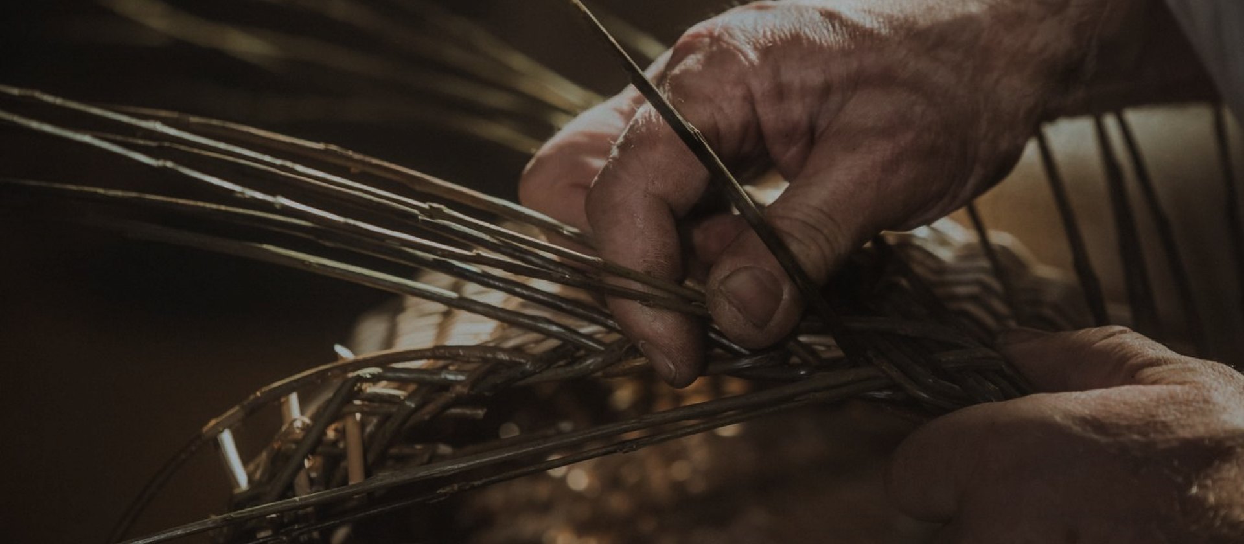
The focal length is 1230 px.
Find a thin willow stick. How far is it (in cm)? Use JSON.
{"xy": [362, 277], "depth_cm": 35.3}
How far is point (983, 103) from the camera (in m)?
0.44
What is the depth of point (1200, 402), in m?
0.31
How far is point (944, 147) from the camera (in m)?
0.43
